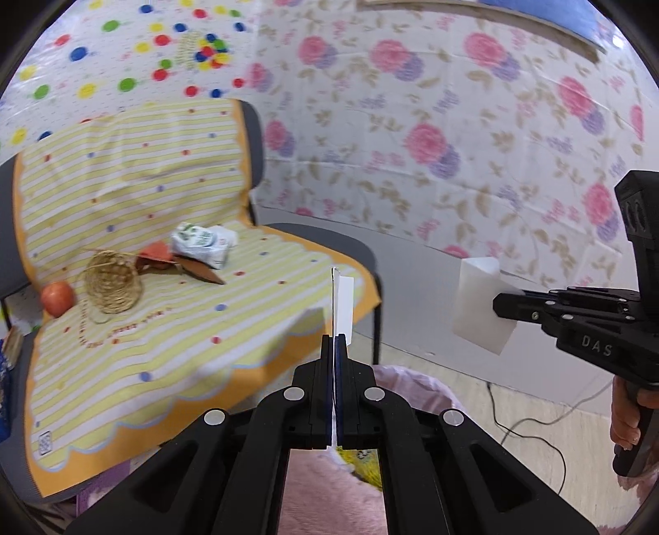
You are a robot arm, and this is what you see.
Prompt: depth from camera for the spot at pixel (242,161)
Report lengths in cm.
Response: ~53.8 cm

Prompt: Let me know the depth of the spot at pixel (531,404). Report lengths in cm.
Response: ~61.5 cm

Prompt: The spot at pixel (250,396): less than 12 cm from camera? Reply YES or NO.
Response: NO

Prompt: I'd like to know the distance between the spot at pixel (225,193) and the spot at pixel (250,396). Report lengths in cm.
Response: ~47.2 cm

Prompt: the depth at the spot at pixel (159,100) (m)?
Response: ~0.447 m

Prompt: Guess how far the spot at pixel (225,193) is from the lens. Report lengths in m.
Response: ~0.540 m

